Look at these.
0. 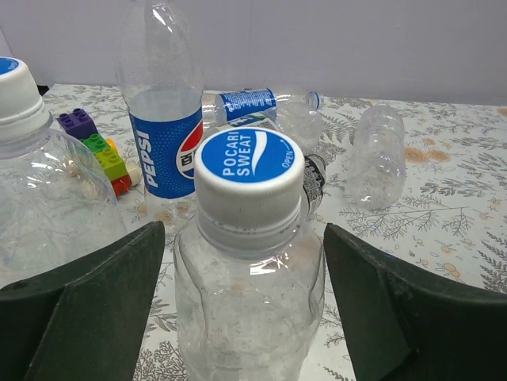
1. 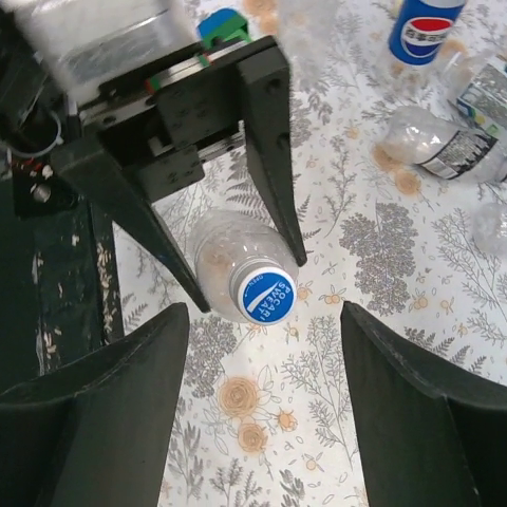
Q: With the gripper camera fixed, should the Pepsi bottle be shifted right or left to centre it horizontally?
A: left
